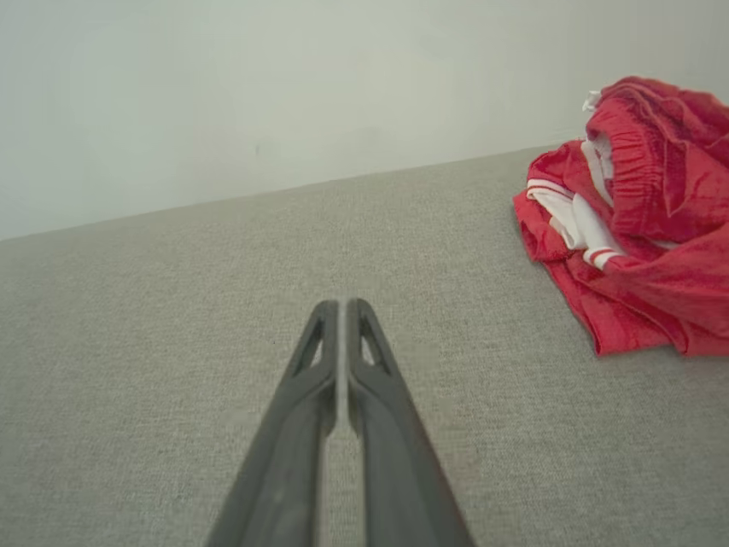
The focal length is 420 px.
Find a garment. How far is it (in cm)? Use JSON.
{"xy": [715, 237], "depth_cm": 15.7}
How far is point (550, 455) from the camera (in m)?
0.17
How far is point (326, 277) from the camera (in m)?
0.28
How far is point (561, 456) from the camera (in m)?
0.17
